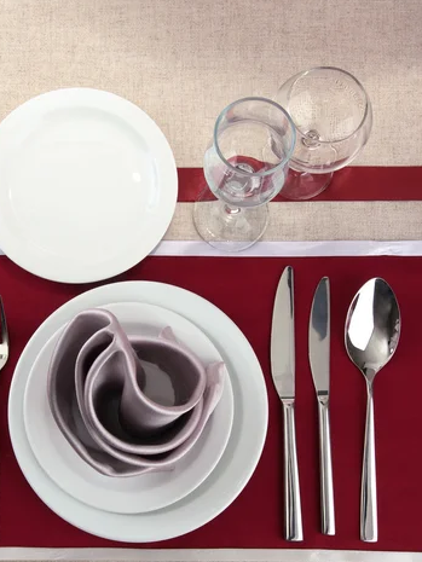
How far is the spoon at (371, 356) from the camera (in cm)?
64.7
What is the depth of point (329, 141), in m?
0.639
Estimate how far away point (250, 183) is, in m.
0.618
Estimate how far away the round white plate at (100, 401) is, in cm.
56.8
